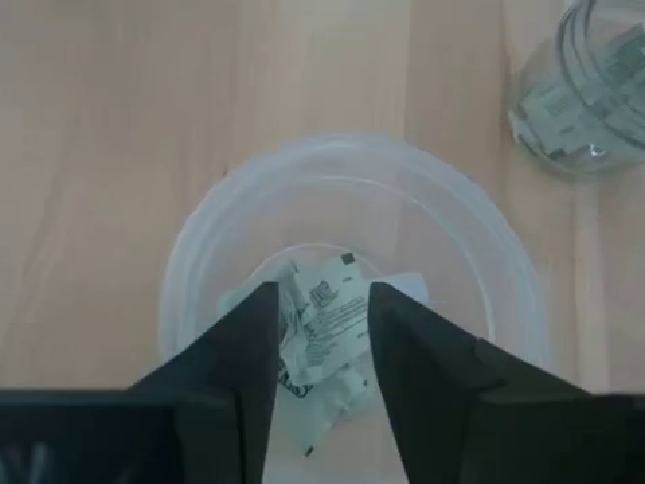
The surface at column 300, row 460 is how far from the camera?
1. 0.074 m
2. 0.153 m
2. 0.153 m
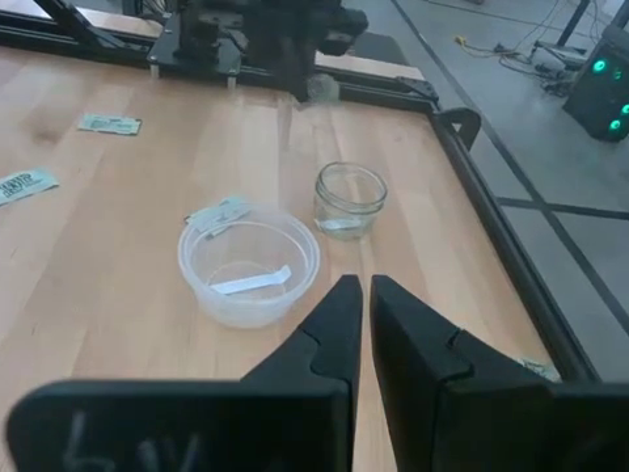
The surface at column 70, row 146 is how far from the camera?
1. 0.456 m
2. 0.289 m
1. 0.456 m
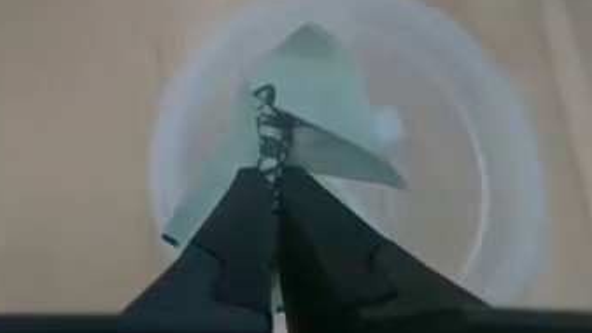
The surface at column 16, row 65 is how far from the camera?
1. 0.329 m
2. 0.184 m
2. 0.184 m
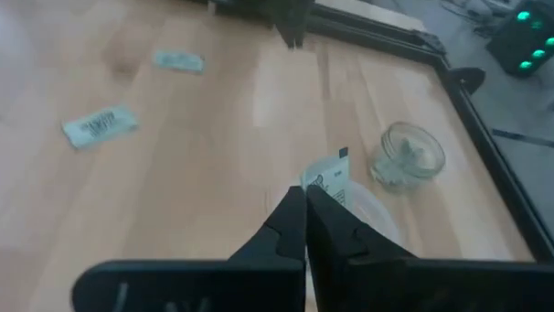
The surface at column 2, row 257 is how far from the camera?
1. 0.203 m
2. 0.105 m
1. 0.203 m
